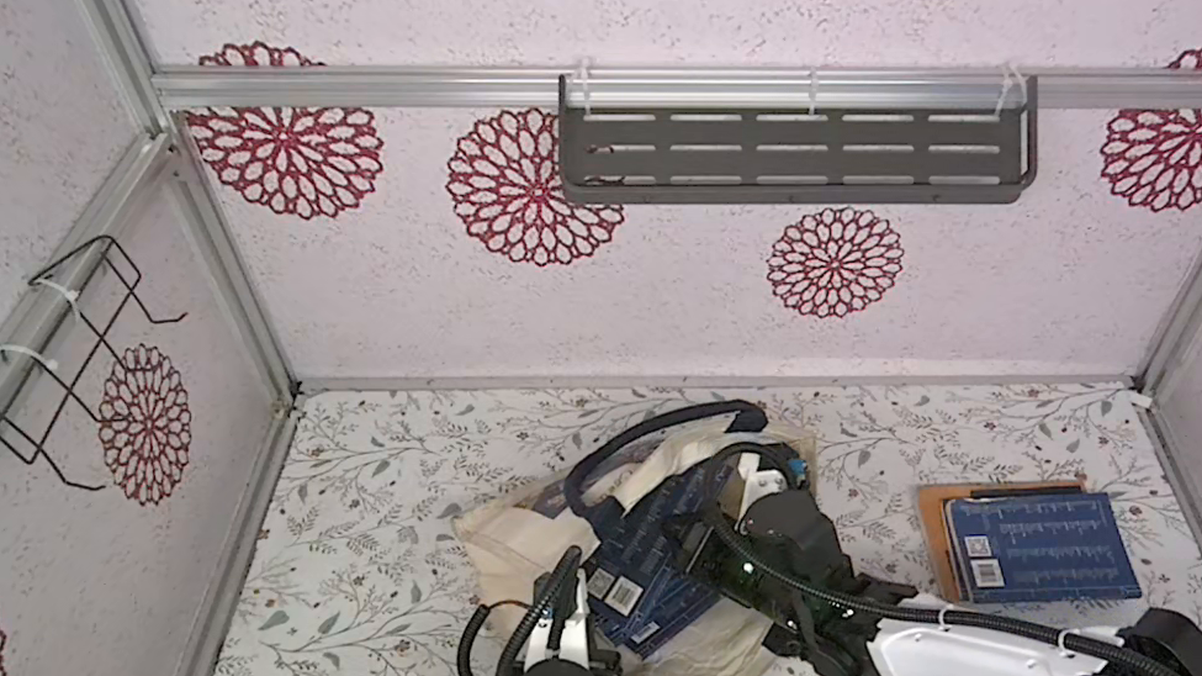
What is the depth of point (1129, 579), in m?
1.00
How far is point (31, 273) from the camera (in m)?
0.80
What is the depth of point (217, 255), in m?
1.08
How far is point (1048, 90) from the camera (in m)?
0.93
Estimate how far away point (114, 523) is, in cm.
93.4
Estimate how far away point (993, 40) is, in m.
0.93
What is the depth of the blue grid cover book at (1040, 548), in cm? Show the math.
Endpoints: (953, 553), (1127, 543)
Physical size ≈ 19.3 cm
Size in pixels = √((1127 - 953)² + (553 - 543)²) = 174 px
Focal length ≈ 920 px
Distance from the camera = focal length × physical size / size in pixels = 920 × 19.3 / 174 = 102.0 cm
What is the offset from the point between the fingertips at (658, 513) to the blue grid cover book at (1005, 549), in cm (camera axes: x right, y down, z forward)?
38.5, 4.7, 14.4
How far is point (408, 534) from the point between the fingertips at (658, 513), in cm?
35.9
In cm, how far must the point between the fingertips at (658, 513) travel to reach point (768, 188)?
36.0
